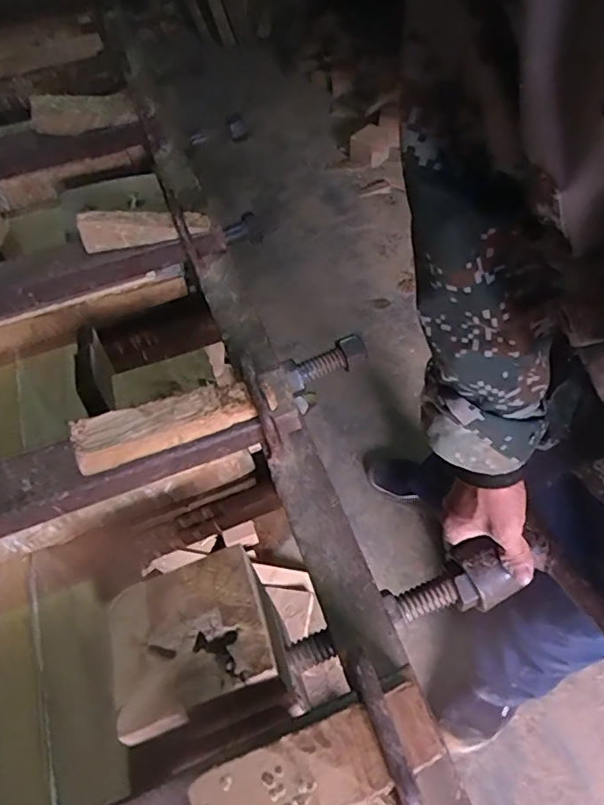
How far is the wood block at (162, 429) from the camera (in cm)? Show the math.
Edge pixels: (74, 451), (248, 397)
Physical size ~ 16.5 cm
Apparent size = sqrt((248 - 74)**2 + (451 - 397)**2) = 182 px
Focal length ~ 540 px
Distance = focal length * physical size / apparent size = 540 * 16.5 / 182 = 49.0 cm
